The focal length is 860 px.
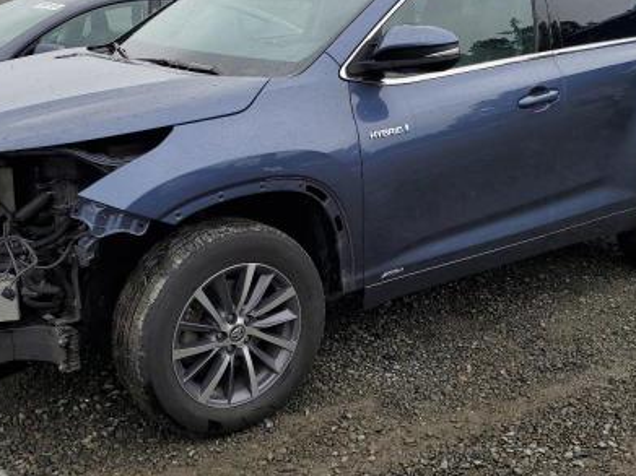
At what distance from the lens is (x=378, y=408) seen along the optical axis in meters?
3.60

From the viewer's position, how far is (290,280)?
10.9 ft

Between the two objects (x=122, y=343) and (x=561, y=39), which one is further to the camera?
(x=561, y=39)

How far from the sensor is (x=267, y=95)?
128 inches

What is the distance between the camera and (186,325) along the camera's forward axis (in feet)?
10.3

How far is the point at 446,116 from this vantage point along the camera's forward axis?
11.9 ft

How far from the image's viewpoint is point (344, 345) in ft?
13.6

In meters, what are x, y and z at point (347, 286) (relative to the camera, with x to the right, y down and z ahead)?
(0.12, 0.20, 3.57)

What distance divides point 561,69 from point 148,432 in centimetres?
252

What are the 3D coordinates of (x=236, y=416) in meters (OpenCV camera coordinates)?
(-0.31, 0.68, 3.32)

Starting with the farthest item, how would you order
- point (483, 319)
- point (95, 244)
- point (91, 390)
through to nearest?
point (483, 319)
point (91, 390)
point (95, 244)

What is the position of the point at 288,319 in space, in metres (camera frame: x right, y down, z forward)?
(-0.11, 0.32, 3.37)

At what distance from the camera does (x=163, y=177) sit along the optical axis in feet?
9.66

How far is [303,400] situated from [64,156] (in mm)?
1405

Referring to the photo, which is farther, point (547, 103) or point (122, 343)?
point (547, 103)

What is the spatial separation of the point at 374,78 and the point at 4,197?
150cm

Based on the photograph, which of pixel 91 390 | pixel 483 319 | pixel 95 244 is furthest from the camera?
pixel 483 319

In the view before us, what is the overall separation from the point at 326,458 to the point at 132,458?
0.72 metres

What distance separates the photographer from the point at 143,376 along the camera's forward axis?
3.04 meters

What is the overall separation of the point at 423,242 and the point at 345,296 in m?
0.43

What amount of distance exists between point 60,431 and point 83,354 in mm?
654

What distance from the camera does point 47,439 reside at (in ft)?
10.9
